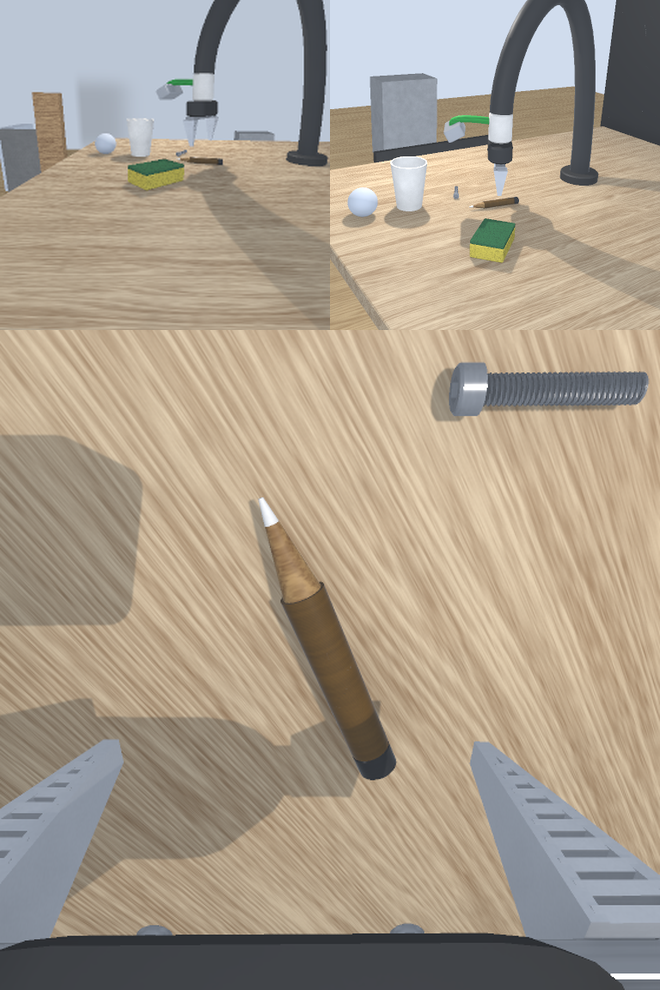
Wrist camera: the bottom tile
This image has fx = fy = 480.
deeper of the bolt seen at (541, 388) and the surface at (289, 873): the surface at (289, 873)
the surface at (283, 333) observed depth: 12.5 cm
lens-to-marker seen at (328, 653) distance: 15.4 cm
the surface at (20, 486) depth: 14.2 cm
measured distance the surface at (283, 333) to the marker seen at (328, 653): 8.9 cm
